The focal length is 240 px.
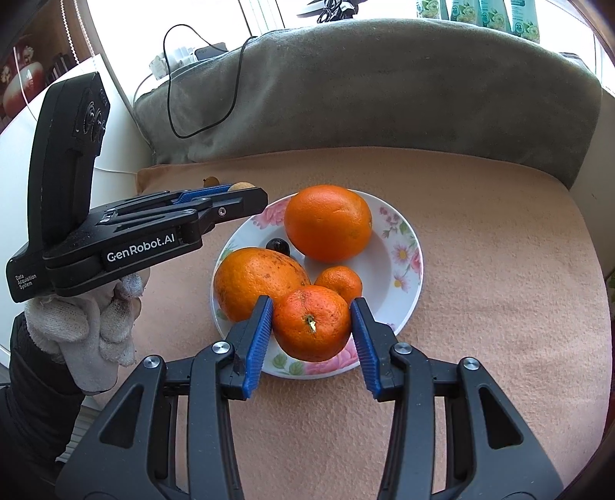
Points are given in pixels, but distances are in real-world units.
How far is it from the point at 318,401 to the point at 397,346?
10.3 centimetres

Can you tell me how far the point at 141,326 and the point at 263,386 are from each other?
0.590ft

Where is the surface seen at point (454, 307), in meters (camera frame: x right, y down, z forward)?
(0.115, 0.050, 0.157)

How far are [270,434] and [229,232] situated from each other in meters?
0.228

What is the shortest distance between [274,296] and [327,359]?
0.170 feet

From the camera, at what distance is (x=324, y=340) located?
10.0 centimetres

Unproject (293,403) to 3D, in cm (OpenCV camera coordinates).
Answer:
(-1.2, 11.6, 14.3)

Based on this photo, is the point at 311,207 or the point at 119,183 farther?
the point at 119,183

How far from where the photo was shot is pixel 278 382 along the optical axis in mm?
156

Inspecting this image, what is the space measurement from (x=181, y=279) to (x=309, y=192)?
18.9cm

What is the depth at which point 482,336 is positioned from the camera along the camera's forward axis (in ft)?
0.441

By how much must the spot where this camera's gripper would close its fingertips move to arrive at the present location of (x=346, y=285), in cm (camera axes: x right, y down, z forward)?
(2.5, -0.7, 3.5)

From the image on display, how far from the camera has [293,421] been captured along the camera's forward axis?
5.29 inches

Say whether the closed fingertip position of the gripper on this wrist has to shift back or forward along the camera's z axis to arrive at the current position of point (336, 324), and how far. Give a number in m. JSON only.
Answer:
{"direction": "back", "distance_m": 0.026}

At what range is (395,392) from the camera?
6.1cm

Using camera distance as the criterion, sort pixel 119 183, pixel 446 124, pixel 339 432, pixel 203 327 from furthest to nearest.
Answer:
pixel 119 183 → pixel 446 124 → pixel 203 327 → pixel 339 432

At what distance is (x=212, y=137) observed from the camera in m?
0.359

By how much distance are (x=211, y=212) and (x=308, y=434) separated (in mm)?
161

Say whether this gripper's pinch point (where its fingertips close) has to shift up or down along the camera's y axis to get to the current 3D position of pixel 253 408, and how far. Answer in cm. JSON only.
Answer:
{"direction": "down", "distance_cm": 8.9}

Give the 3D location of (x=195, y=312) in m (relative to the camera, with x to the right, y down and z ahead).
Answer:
(-0.117, 0.072, 0.219)

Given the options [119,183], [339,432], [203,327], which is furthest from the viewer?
[119,183]

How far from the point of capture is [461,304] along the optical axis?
157 millimetres

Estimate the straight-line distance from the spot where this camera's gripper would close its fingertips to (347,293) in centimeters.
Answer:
4.3

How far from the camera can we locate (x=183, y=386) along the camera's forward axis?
0.199ft

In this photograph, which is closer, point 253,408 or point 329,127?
point 253,408

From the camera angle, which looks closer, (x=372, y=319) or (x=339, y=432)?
(x=372, y=319)

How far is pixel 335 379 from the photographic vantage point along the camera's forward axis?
5.85 inches
